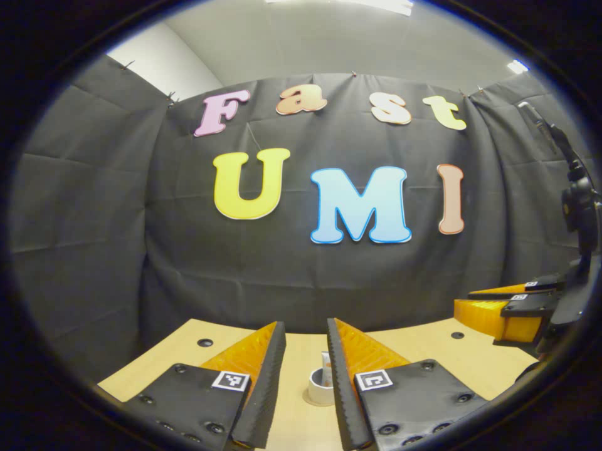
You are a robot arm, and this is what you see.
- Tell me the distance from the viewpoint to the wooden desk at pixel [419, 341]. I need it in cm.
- 56.4 cm
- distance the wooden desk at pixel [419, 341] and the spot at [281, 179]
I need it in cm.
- 97.1 cm
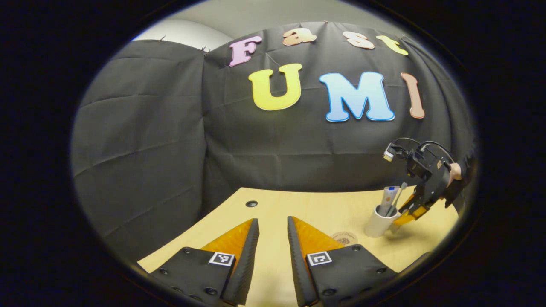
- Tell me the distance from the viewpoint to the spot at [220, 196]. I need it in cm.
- 110.7 cm
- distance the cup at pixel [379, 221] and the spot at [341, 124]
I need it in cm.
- 59.4 cm
